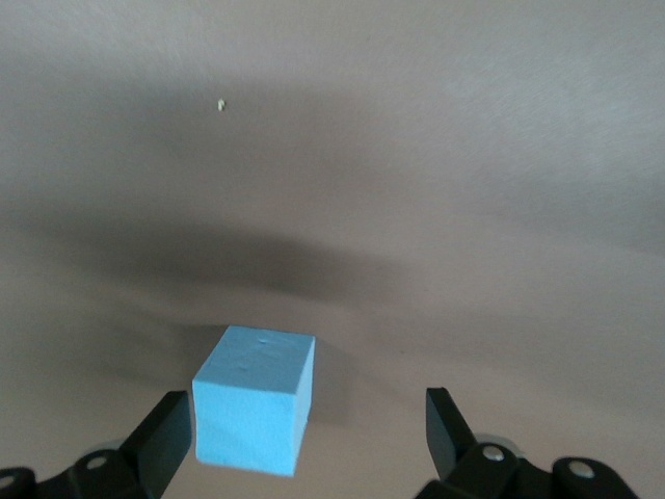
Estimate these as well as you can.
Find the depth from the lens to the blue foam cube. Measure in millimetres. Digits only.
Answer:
207
